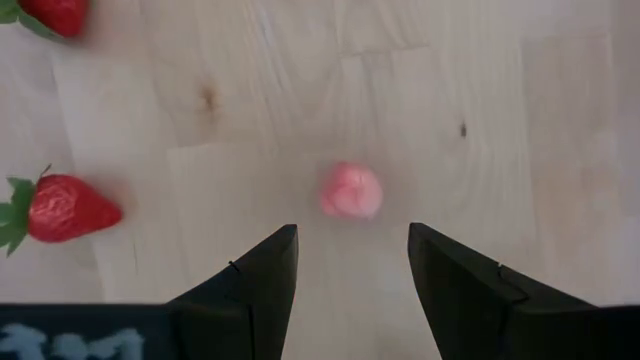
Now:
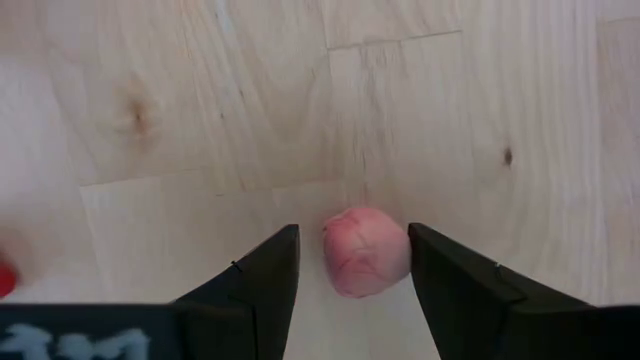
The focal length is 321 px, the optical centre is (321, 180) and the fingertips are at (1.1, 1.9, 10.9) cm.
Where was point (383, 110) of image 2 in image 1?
[377, 99]
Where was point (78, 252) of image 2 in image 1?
[165, 198]
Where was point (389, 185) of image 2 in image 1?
[381, 151]
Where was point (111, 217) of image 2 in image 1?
[188, 172]
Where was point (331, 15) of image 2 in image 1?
[342, 31]
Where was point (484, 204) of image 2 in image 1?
[447, 164]
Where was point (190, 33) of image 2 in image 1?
[246, 42]
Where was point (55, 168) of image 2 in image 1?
[151, 137]
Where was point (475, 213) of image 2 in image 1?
[440, 171]
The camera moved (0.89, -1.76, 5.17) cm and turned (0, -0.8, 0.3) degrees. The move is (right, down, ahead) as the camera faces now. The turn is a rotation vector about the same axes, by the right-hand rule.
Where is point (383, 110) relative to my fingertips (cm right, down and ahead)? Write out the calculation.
Match in image 1: (377, 99)
Lens distortion: small, but there's too little parallax to triangulate reliably
Depth ≈ 11.4 cm
Right of the camera = (x − centre x) × depth ÷ focal length = (383 − 321) × 11.4 ÷ 321 = 2.2 cm
Down from the camera = (y − centre y) × depth ÷ focal length = (110 − 180) × 11.4 ÷ 321 = -2.5 cm
From the fingertips = (right, down, depth) − fingertips = (2.2, -2.5, 11.4) − (1.1, 1.9, 10.9) = (1.1, -4.4, 0.5) cm
Between the fingers? no
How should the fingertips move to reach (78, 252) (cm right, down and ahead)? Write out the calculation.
Match in image 1: (165, 198)
Lens distortion: small
With the camera's turn undone = (165, 198) rotated by (0, 0.8, -0.3) degrees = (171, 199)
Shift in x = 171 − 78 = 93 px
Pixels from centre = 171 − 321 = -150 px
Depth = (focal length × move right − pixels from centre × move ahead) ÷ shift = (321 × 0.89 − (-150) × 5.17) ÷ 93 = (285.69 − (-775.5)) ÷ 93 = 1061.19 ÷ 93 = 11.4 cm
Right of the camera = (x − centre x) × depth ÷ focal length = (78 − 321) × 11.4 ÷ 321 = -8.6 cm
Down from the camera = (y − centre y) × depth ÷ focal length = (252 − 180) × 11.4 ÷ 321 = 2.6 cm
From the fingertips = (right, down, depth) − fingertips = (-8.6, 2.6, 11.4) − (1.1, 1.9, 10.9) = (-9.7, 0.7, 0.5) cm
Between the fingers? no
